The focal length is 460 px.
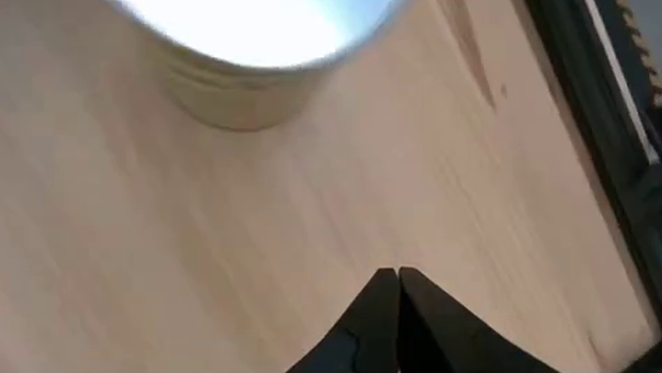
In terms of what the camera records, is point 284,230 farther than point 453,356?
Yes

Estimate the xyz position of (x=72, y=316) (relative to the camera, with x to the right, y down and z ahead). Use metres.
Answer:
(-0.093, 0.047, 0.165)

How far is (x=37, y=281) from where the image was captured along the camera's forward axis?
0.534 feet

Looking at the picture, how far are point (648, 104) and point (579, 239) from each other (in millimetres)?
88

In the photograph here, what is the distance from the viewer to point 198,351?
0.571ft

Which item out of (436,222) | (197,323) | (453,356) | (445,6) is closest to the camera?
(453,356)

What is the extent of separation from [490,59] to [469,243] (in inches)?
4.49

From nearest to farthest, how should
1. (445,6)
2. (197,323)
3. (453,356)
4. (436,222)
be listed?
(453,356), (197,323), (436,222), (445,6)

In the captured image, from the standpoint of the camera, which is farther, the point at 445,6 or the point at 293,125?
the point at 445,6

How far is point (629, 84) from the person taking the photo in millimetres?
255

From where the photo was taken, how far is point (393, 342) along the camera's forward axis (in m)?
0.069

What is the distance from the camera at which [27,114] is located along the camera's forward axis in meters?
0.162

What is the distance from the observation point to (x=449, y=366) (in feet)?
0.202

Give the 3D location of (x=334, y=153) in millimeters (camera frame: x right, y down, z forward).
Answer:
(2, -13, 186)

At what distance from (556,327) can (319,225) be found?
127mm

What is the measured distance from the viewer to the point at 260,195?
0.179 metres

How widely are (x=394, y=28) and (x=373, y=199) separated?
2.81 inches

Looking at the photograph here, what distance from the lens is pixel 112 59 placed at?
0.168m

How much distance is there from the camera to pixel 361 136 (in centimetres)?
18.8

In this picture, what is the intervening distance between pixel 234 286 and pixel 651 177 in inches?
9.10

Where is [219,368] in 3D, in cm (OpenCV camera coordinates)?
(-4.3, 7.1, 17.6)

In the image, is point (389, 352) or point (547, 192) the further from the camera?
point (547, 192)

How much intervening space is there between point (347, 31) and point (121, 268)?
125 mm
